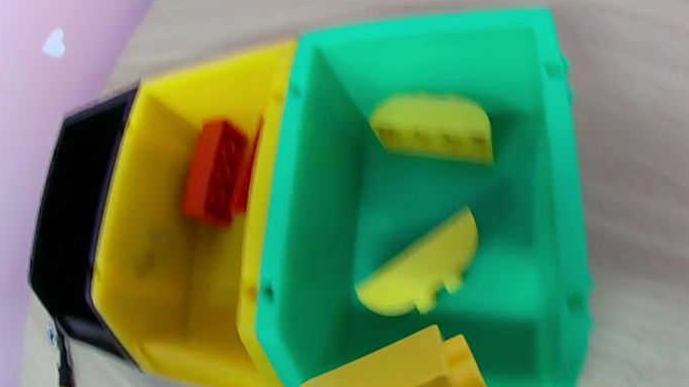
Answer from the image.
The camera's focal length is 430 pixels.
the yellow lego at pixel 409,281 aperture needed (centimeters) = 2.3
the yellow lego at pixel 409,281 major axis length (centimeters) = 5.7
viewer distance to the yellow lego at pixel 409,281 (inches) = 7.4
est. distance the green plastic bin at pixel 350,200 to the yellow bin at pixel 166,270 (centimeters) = 13.0
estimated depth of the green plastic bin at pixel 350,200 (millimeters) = 226
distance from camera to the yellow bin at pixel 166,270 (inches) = 9.4
